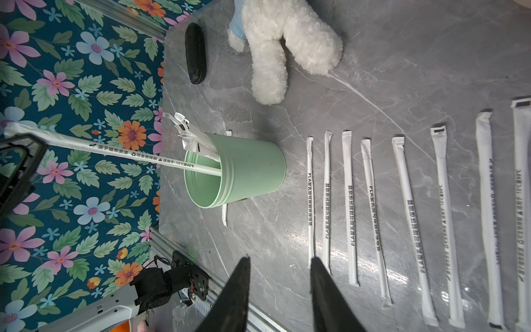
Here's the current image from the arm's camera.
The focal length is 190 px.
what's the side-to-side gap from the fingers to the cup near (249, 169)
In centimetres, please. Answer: Looks like 4.1 centimetres left.
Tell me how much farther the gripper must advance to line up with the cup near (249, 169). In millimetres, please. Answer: Close to 199 millimetres.
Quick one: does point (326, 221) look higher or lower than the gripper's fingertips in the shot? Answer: Point (326, 221) is higher in the shot.
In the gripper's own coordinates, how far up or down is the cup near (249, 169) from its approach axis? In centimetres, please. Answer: You'd move 5.5 centimetres down.
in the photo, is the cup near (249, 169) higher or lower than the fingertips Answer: In the photo, the cup near (249, 169) appears higher than the fingertips.
